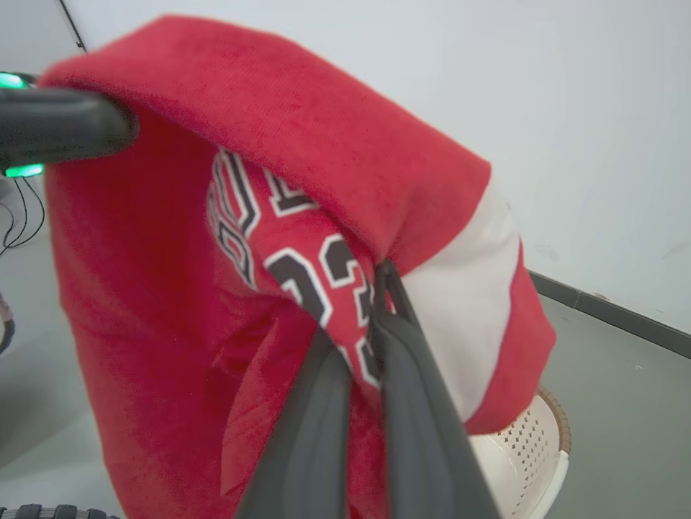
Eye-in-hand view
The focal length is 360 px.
Would you say the point at (x=590, y=319) or the point at (x=653, y=80) is farther from the camera? Return JSON.

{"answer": "point at (x=590, y=319)"}

Would the point at (x=630, y=132) be more than 200 millimetres from the camera in this shot? Return JSON.

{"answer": true}

Camera distance of the point at (x=651, y=169) (millimeters)? Return JSON.

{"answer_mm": 432}

need distance the point at (x=590, y=319) to the point at (x=574, y=183)
Give it in millimeters. Return JSON.

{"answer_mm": 246}

What's the distance to the point at (x=687, y=277) from the camera position (millimeters)? Return JSON.

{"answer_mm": 458}

Depth estimate for the point at (x=432, y=32), please. Give it in millimeters. Return JSON.

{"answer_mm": 561}

Report the depth value at the point at (x=574, y=183). Give it in millimeters. Return JSON.

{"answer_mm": 515}

